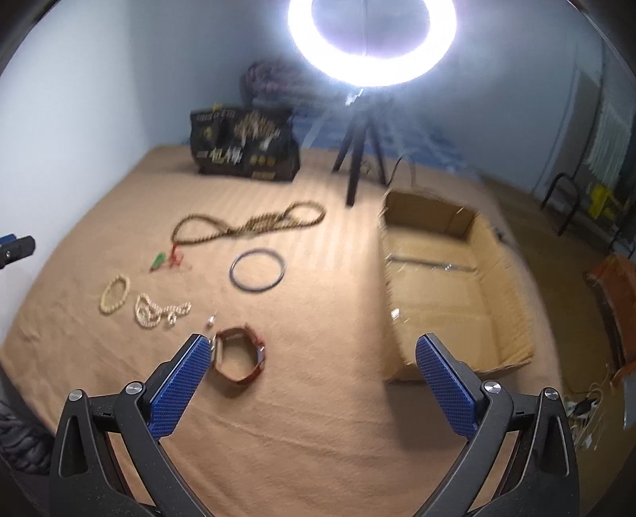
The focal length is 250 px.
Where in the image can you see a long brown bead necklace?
(247,226)

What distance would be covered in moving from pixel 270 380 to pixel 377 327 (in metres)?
0.129

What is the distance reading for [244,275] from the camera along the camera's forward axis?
0.302 m

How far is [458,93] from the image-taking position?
3.567 feet

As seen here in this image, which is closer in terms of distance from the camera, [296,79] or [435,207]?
[435,207]

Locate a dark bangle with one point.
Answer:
(257,271)

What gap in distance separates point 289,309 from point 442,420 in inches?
8.27

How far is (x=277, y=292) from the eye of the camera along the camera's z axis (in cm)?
28.6

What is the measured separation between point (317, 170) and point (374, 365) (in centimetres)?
41.5

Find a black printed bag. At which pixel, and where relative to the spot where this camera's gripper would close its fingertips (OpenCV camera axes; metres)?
(245,145), offset (-0.134, -0.269, 0.297)

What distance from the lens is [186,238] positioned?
1.126 ft

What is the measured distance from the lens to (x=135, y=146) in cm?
50.5

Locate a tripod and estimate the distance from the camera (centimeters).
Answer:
[356,159], 38.9 centimeters

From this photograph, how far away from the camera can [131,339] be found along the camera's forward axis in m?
0.227

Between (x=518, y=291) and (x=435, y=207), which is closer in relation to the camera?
(x=518, y=291)

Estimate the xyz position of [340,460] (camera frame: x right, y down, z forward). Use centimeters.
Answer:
(2.5, 17.5, 16.6)

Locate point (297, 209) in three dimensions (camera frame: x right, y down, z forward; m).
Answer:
(-0.027, -0.090, 0.398)

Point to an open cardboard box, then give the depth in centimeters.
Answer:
(449,278), 30.3 centimeters

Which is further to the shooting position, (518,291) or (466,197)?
(466,197)

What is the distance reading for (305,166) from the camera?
0.512 metres

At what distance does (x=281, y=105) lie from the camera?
39.12 inches

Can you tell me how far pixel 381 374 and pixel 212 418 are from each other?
17.3cm

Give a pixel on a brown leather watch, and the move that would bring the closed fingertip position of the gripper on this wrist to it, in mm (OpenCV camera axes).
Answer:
(239, 355), offset (-76, 57, 102)
